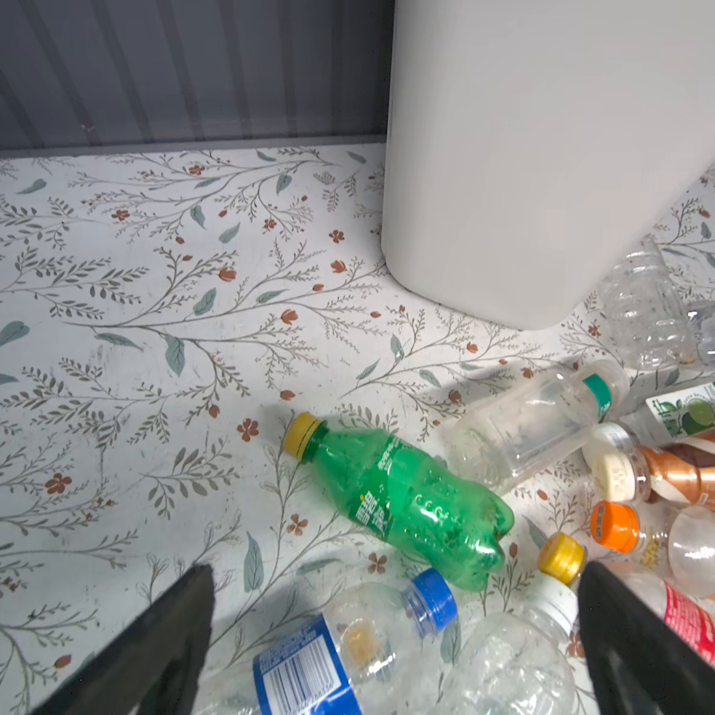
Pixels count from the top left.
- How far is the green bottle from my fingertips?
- 15.9 cm
